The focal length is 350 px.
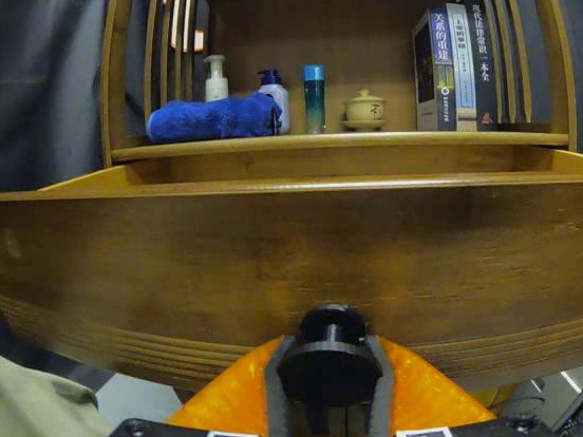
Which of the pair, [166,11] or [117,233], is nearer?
[117,233]

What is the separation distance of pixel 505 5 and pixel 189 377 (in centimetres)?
65.9

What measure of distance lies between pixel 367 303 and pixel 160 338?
0.379ft

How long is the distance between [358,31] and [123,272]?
678mm

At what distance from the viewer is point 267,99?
454 millimetres

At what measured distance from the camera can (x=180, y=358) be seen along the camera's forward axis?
6.93 inches

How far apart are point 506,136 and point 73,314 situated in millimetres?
418

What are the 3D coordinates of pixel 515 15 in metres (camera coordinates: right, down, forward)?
(0.313, -0.337, 0.334)

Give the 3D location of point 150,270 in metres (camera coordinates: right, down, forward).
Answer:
(-0.070, 0.030, 0.159)

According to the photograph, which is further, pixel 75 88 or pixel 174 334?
pixel 75 88

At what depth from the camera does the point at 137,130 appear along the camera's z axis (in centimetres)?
111.5

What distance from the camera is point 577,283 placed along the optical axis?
0.427ft

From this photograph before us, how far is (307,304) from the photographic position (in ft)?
0.498

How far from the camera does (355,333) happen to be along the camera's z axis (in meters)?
0.141

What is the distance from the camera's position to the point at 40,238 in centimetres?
16.7

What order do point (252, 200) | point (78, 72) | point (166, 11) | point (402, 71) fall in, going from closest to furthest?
1. point (252, 200)
2. point (166, 11)
3. point (402, 71)
4. point (78, 72)

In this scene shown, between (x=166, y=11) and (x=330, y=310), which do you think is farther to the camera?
(x=166, y=11)

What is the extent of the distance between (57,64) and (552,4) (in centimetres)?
134.5

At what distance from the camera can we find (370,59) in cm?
61.5

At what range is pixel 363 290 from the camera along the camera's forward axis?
0.146 meters

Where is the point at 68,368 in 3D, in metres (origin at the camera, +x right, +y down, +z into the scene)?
(-0.730, 0.551, 0.830)

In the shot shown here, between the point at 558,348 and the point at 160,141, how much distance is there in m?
0.481

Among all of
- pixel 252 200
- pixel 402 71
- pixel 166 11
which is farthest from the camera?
pixel 402 71
